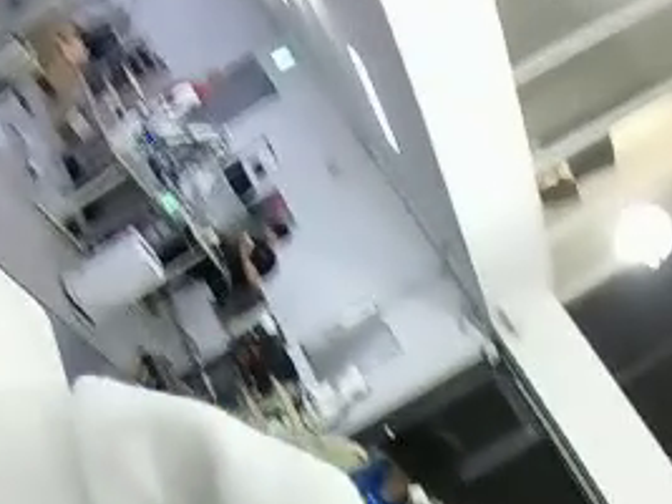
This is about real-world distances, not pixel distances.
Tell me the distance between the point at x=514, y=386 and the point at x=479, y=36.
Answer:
2.86 meters.
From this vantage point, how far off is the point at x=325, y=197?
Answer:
6.98 meters.
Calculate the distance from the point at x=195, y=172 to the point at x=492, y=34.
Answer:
2.75 meters.
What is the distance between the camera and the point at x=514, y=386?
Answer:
6.72 meters.
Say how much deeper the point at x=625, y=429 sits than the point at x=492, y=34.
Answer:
1.08 meters.
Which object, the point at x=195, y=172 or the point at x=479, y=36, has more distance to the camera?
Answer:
The point at x=195, y=172.
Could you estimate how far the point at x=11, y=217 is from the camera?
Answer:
5.62 meters.
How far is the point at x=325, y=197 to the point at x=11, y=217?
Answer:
2.42 meters.
